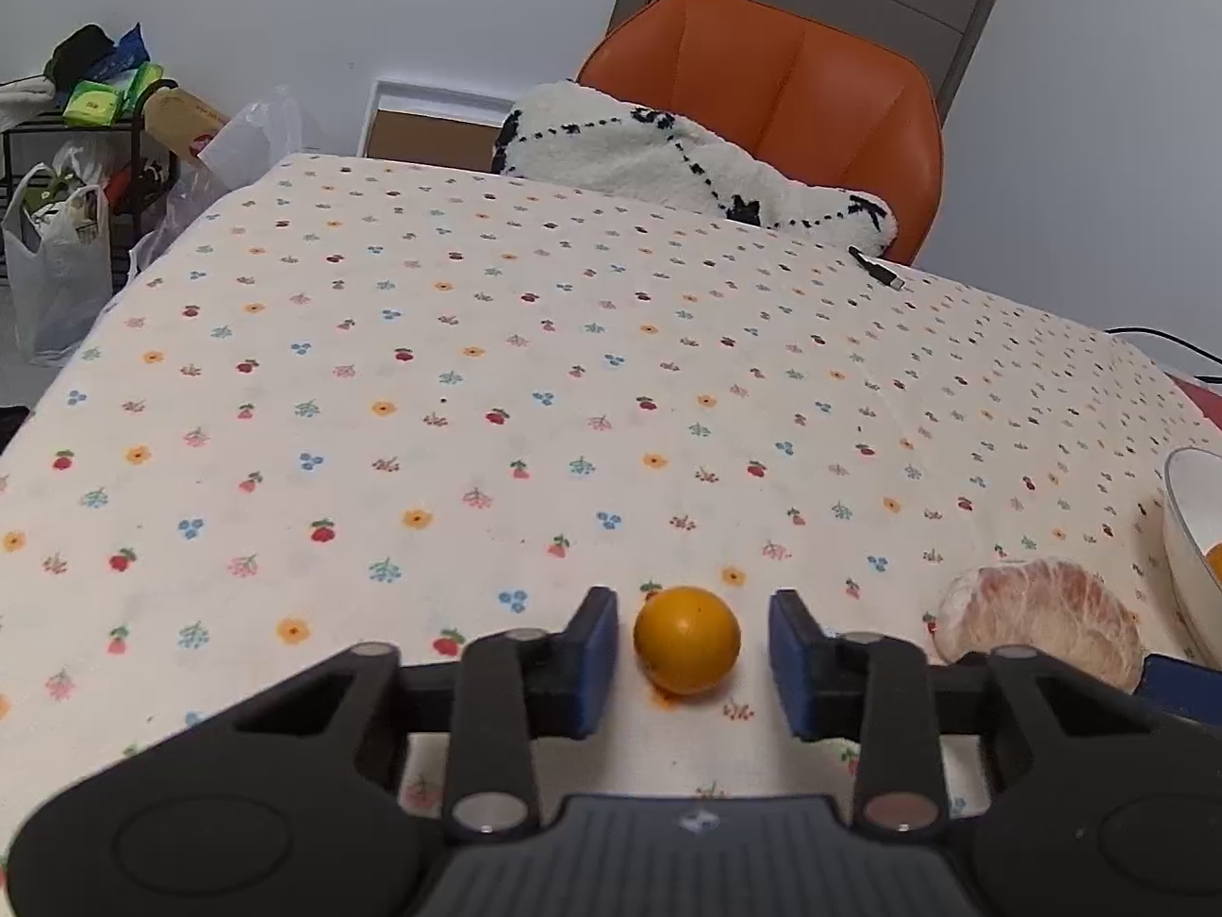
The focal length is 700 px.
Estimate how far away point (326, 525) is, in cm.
16.4
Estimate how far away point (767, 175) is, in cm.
79.0
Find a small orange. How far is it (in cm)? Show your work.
Position in the image: (685, 625)
Edge pixels: (666, 590), (708, 688)
Size in pixels = √((708 − 666)² + (688 − 590)²) = 107 px
Actual size ≈ 2.5 cm
Depth = focal length × actual size ÷ size in pixels = 700 × 2.5 ÷ 107 = 16.4 cm
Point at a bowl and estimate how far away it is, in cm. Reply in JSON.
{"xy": [1213, 502], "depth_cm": 30.7}
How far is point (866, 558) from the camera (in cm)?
22.2
